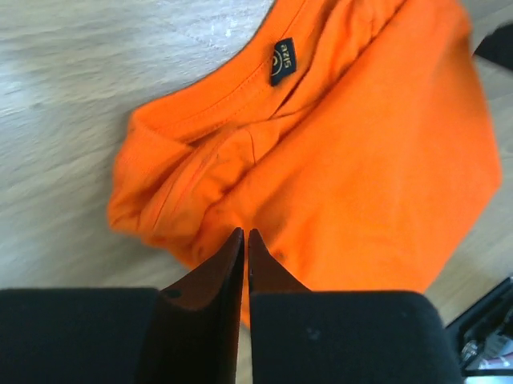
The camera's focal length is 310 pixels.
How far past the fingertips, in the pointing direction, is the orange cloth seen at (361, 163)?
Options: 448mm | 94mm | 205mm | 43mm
43mm

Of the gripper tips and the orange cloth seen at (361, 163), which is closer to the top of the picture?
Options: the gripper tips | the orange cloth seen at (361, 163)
the orange cloth seen at (361, 163)

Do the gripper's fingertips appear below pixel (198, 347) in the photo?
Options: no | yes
no

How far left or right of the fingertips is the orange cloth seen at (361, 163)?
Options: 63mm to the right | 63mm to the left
63mm to the right

